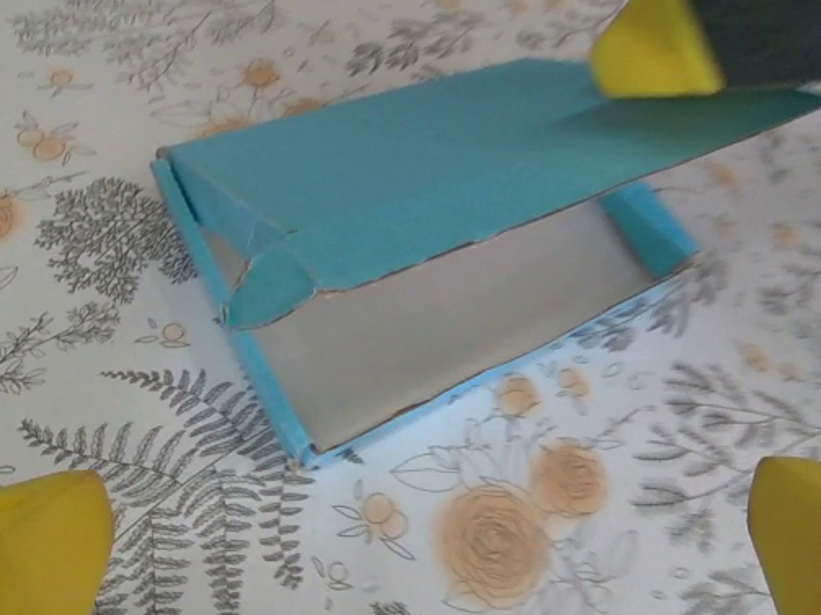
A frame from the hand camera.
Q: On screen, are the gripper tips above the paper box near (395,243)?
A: no
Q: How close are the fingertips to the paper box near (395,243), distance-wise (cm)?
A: 6.4
